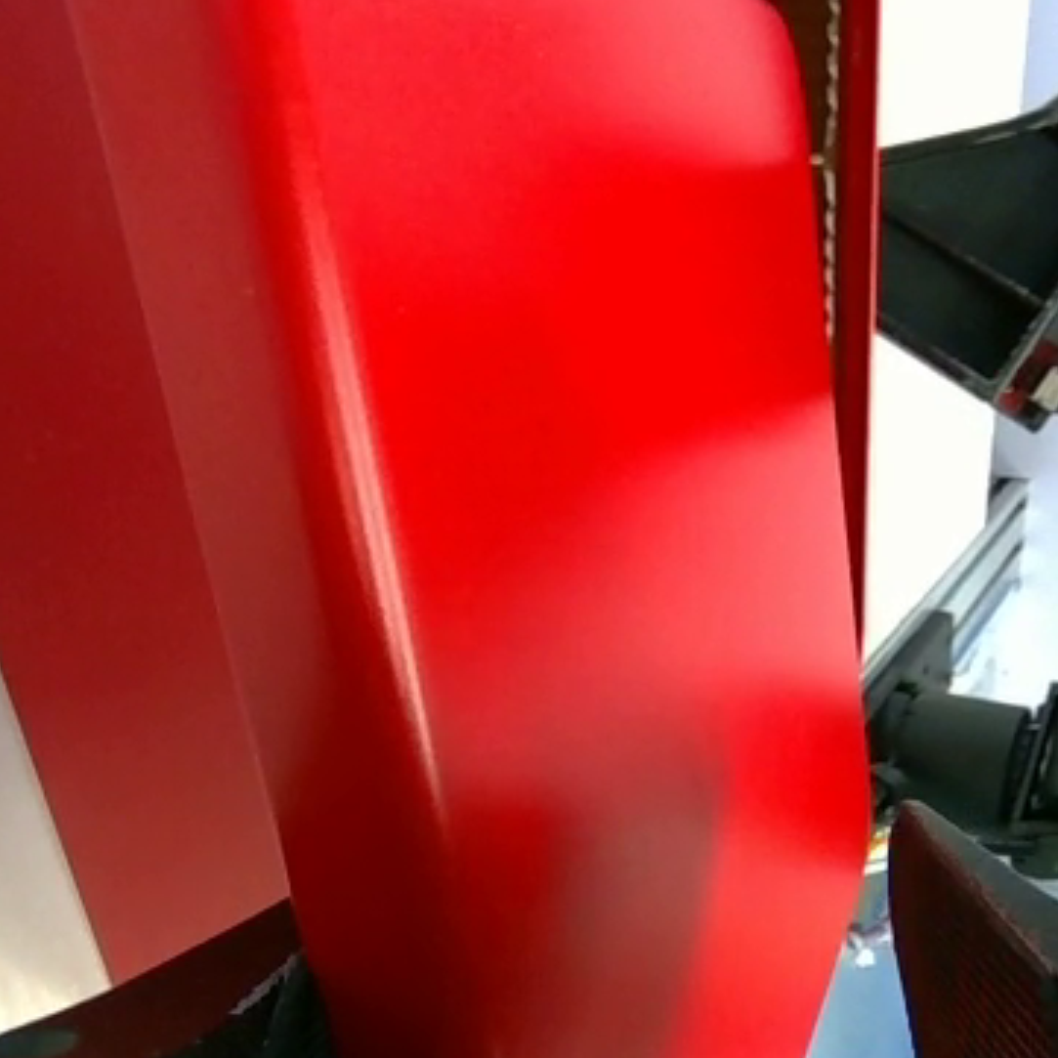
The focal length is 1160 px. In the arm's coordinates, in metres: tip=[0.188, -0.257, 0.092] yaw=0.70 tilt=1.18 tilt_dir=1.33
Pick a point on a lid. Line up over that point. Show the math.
Lid: at (546, 558)
Where the gripper would land: (666, 821)
Error right in the image ≈ -0.039 m
Error up in the image ≈ 0.042 m
Image right, in the arm's axes = (cos(yaw), sin(yaw)) = (cos(0.70), sin(0.70)) = (0.765, 0.644)
Image up, in the arm's axes = (-sin(yaw), cos(yaw)) = (-0.644, 0.765)
Move = error right * image right + error up * image up = -0.039 * (0.765, 0.644) + 0.042 * (-0.644, 0.765) = (-0.057, 0.007) m
Target = tip + move = (0.188, -0.257) + (-0.057, 0.007) = (0.131, -0.250) m
Length of the move = sqrt((-0.057)^2 + 0.007^2) = 0.057 m
Already lined up (within 0.02 m)? 0.057 >= 0.02, so no
